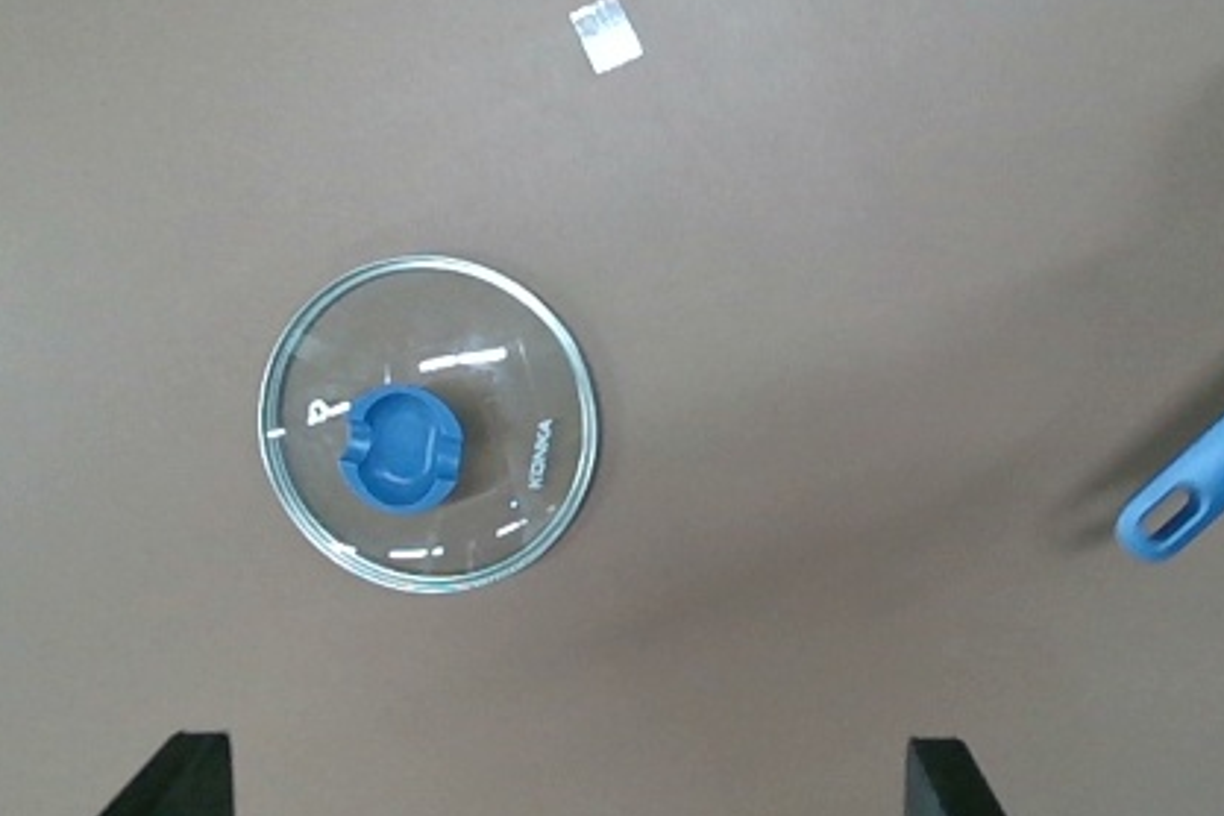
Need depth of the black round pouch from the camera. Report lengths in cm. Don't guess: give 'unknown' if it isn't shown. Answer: unknown
lid visible? Answer: yes
